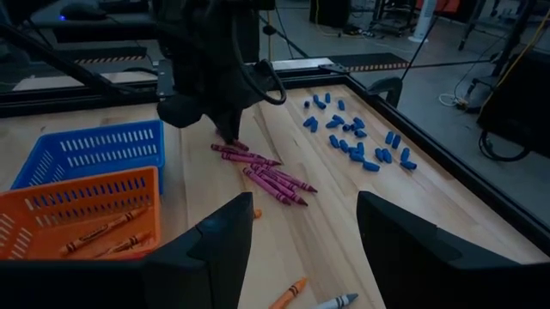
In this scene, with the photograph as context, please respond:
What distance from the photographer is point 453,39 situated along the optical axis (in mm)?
4067

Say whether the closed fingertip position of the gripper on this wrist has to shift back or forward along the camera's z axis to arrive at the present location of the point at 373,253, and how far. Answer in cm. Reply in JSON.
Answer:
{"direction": "back", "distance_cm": 1.8}

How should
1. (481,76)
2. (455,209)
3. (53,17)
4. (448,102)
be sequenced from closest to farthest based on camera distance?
(455,209), (53,17), (448,102), (481,76)

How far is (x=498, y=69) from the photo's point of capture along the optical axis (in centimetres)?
273.2

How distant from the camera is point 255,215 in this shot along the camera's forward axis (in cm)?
34.2

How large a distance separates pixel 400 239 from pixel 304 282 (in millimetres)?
230

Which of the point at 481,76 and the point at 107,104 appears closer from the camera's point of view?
the point at 107,104

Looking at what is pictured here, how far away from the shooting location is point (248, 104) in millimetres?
373

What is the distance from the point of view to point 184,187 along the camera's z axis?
0.381 meters

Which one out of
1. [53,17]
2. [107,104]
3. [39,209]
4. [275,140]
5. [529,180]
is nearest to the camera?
[39,209]

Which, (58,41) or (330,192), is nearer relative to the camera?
(330,192)

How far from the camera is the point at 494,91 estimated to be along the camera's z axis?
196.1 centimetres

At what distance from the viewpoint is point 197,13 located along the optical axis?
30.0 cm

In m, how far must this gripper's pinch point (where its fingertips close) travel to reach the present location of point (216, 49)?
0.244

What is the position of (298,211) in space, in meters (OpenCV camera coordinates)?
(0.026, 0.072, 0.355)

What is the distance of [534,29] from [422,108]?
142.0 centimetres

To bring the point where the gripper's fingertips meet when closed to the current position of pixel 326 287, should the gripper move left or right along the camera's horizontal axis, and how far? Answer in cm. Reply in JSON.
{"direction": "right", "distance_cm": 3.7}

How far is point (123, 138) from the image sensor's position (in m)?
0.402

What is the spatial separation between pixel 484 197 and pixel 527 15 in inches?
125.93

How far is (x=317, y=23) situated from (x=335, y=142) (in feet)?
14.484

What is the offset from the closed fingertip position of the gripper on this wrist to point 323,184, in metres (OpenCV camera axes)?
(0.053, 0.022, 0.287)

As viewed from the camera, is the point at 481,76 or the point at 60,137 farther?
the point at 481,76

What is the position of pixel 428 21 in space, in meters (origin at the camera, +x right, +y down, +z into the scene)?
(2.033, -1.824, 3.749)

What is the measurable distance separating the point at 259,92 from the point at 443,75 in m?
3.332

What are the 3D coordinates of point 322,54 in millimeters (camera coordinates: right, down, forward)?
(524, -1198, 3307)

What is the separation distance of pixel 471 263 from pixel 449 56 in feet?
13.706

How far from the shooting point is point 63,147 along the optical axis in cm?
37.9
